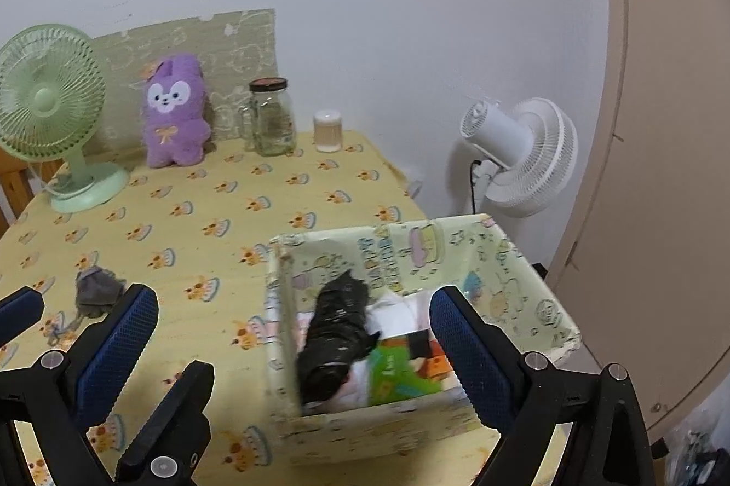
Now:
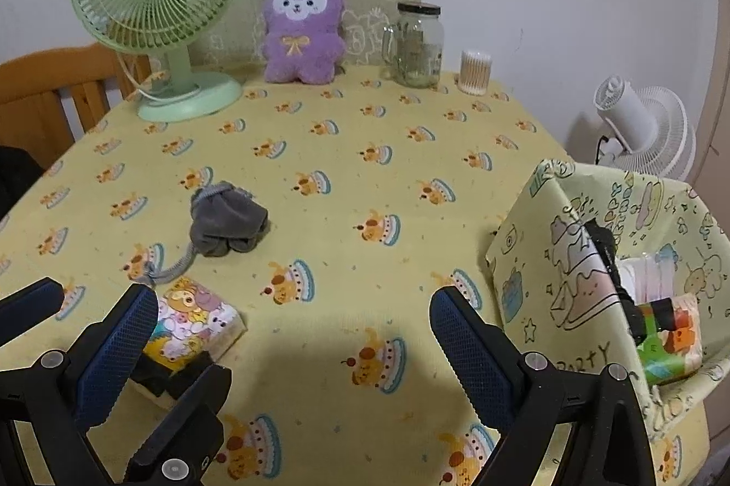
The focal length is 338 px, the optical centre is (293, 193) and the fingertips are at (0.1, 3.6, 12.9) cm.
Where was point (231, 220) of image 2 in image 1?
[98, 293]
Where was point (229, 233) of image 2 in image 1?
[98, 302]
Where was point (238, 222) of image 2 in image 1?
[102, 294]
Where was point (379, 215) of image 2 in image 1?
[205, 279]
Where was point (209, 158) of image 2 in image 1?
[97, 243]
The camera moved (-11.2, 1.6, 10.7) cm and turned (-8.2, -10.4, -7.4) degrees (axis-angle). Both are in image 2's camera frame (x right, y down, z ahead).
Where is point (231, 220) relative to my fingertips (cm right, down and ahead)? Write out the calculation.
In image 1: (98, 293)
Lens distortion: too large to triangulate
Estimated depth ≈ 23.6 cm
Right of the camera = (x - centre x) · depth / focal length = (231 - 293) · 23.6 / 338 = -4.3 cm
Down from the camera = (y - centre y) · depth / focal length = (220 - 193) · 23.6 / 338 = 1.9 cm
Offset = (right, down, depth) - fingertips = (-4.3, 1.9, 23.6) - (0.1, 3.6, 12.9) = (-4.4, -1.7, 10.7) cm
Would the fingertips close on that exact spot? no
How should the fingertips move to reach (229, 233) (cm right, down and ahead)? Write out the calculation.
In image 1: (98, 302)
Lens distortion: too large to triangulate
Estimated depth ≈ 23.5 cm
Right of the camera = (x - centre x) · depth / focal length = (229 - 293) · 23.5 / 338 = -4.4 cm
Down from the camera = (y - centre y) · depth / focal length = (233 - 193) · 23.5 / 338 = 2.8 cm
Offset = (right, down, depth) - fingertips = (-4.4, 2.8, 23.5) - (0.1, 3.6, 12.9) = (-4.5, -0.8, 10.6) cm
Would the fingertips close on that exact spot? no
